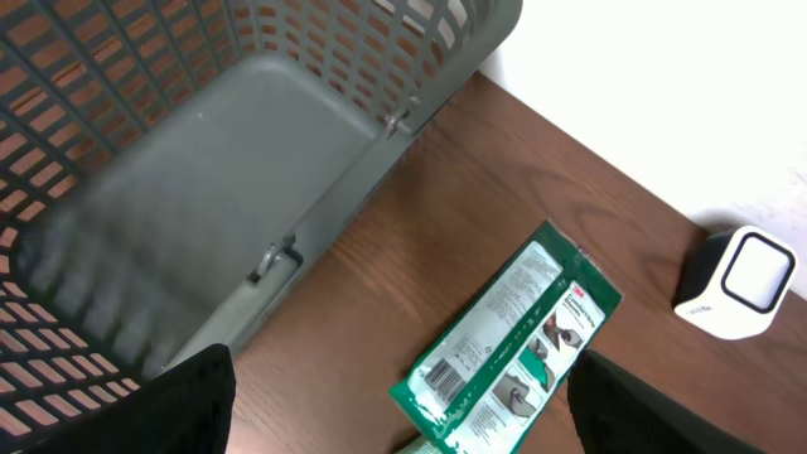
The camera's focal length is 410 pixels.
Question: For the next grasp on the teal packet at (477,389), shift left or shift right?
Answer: right

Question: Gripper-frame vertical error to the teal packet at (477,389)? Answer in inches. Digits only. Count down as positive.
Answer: 10.5

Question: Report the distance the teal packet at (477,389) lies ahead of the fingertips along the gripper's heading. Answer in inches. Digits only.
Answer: 9.4

